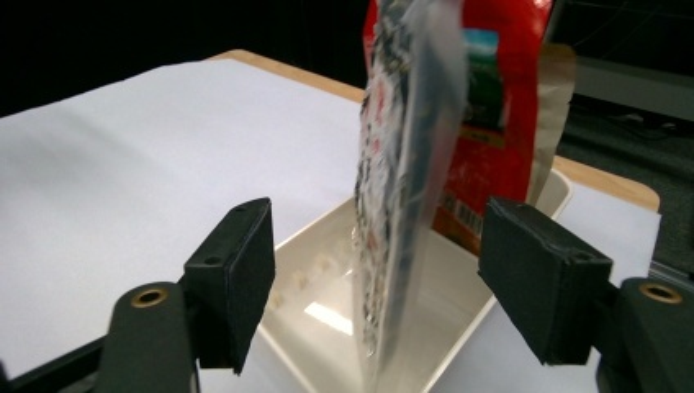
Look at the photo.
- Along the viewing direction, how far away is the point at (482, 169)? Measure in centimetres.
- 22.1 cm
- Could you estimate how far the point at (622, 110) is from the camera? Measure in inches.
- 69.1 in
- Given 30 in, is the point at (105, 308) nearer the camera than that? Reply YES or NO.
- YES
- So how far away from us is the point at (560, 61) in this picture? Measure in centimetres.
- 21.6 cm
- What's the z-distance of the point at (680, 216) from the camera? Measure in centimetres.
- 127.9 cm
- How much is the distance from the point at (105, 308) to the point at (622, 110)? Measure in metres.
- 2.212 m
